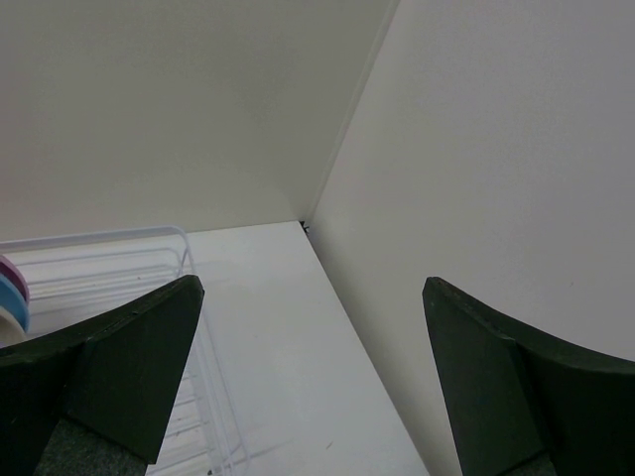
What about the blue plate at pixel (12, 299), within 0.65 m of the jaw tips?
yes
